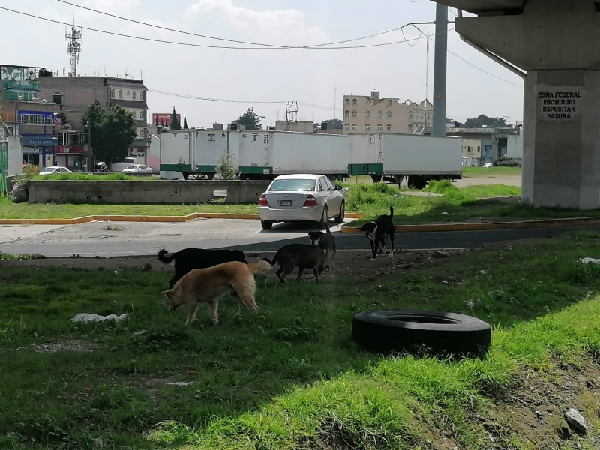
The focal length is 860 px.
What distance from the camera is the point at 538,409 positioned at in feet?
25.6

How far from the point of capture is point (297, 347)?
790 centimetres

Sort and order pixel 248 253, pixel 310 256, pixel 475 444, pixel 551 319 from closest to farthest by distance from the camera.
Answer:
pixel 475 444 < pixel 551 319 < pixel 310 256 < pixel 248 253

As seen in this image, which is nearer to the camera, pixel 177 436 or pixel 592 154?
pixel 177 436

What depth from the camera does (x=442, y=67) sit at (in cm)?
4919

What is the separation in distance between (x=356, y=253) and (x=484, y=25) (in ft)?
40.4

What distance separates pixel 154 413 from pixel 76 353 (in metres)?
2.13

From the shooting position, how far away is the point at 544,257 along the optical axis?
1456cm

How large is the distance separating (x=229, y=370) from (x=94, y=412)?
155 cm

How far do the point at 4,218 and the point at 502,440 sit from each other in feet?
73.4

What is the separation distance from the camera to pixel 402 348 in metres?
7.82

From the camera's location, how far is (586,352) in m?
9.33

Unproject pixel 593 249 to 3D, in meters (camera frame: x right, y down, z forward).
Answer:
(5.30, 0.44, 15.58)

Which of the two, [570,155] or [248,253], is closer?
[248,253]

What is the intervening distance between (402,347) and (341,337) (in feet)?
2.66

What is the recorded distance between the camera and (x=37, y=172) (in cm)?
4175

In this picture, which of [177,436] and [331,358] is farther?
[331,358]

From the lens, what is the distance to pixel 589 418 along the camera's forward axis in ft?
27.0

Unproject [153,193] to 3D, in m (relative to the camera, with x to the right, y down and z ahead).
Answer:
(-5.65, -1.20, 33.25)

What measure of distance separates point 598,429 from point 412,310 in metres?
2.14

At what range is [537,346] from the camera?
870cm

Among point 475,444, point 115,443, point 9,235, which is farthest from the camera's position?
point 9,235

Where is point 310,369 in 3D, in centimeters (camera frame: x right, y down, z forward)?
(8, 117, 698)
